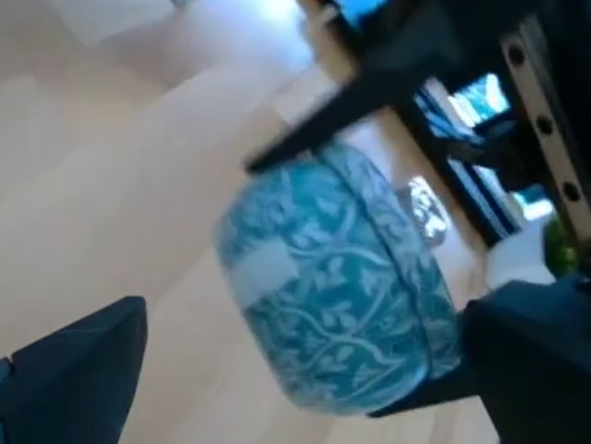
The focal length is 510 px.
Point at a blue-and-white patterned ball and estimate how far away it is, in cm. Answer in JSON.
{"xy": [333, 272], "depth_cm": 9.7}
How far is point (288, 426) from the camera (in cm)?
30.4
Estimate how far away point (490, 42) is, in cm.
11.7
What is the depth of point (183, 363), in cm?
27.1
